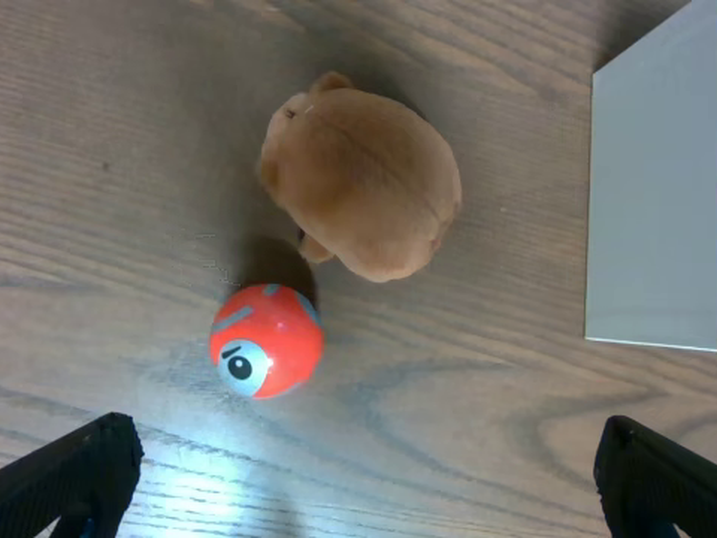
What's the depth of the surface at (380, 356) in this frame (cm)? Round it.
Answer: Close to 30 centimeters.
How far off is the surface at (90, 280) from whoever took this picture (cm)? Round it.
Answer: It's about 27 centimeters away.
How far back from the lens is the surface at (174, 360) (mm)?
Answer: About 276 millimeters.
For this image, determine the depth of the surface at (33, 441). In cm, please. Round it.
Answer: That's 26 centimeters.
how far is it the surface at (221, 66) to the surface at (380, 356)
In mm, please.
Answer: Around 201 millimeters, point to point.
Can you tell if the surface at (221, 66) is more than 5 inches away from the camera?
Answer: yes
